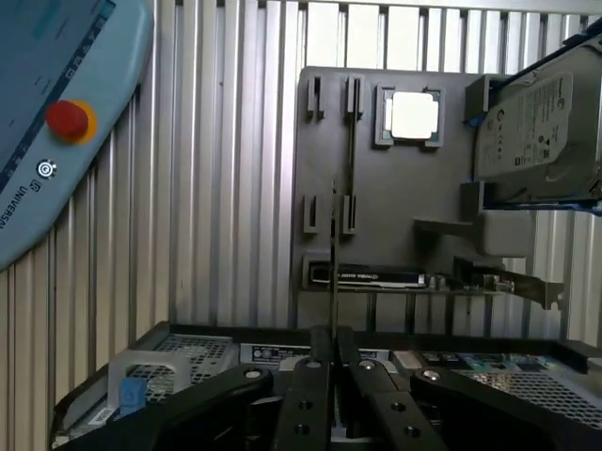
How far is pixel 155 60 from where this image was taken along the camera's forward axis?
35.8 centimetres

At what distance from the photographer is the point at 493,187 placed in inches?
12.65

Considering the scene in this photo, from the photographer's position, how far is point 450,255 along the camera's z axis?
0.362 meters

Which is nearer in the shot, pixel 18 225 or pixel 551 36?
pixel 18 225

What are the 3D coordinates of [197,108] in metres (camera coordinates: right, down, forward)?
(-0.101, -0.119, 0.363)

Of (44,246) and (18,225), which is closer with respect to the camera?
(18,225)

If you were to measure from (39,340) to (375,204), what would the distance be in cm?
35.8

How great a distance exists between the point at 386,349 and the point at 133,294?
9.97 inches

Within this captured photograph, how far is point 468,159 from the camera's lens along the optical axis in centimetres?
35.9

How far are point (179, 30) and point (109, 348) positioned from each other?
1.057 feet

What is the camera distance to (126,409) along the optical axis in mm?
205

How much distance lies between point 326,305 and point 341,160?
0.144 meters

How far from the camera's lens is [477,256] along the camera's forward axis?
0.363 metres

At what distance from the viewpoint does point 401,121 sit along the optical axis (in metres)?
0.343

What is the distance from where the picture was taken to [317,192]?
35.8 centimetres

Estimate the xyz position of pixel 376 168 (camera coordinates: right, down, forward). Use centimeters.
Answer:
(7.4, -5.9, 35.8)

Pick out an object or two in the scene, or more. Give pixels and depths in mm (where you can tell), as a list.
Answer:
- open computer case (189,361)
- expansion card (376,276): 290 mm
- teach pendant (56,123): 302 mm
- silver hard drive (531,127): 273 mm
- square CPU (414,116): 343 mm
- ribbed metal worktop (227,188): 362 mm

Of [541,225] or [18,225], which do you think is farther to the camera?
[541,225]
